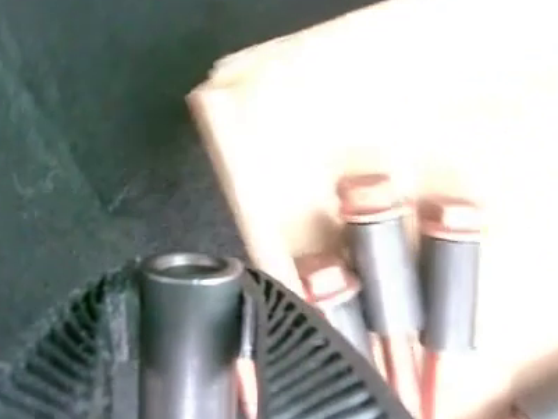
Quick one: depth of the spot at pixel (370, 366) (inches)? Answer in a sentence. The distance from the camera to the spot at pixel (370, 366) is 4.0 inches.
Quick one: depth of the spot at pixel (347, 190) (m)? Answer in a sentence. From the viewpoint of this photo, the spot at pixel (347, 190) is 0.193 metres away.
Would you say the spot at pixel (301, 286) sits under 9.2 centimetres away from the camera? no
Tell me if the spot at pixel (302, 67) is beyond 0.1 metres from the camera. yes
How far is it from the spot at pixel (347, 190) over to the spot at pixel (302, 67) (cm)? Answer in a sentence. The distance from the spot at pixel (347, 190) to the spot at pixel (302, 67) is 3.9 centimetres.
